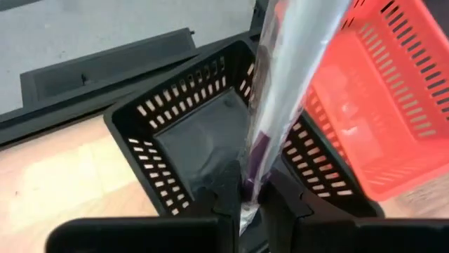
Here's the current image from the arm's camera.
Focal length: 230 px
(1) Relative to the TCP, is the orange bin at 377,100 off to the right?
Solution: yep
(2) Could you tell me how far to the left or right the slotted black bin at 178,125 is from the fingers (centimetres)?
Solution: left by 5.1 centimetres
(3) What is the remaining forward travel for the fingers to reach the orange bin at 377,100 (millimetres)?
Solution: 112 millimetres
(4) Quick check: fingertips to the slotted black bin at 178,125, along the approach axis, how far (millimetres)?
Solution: 86 millimetres
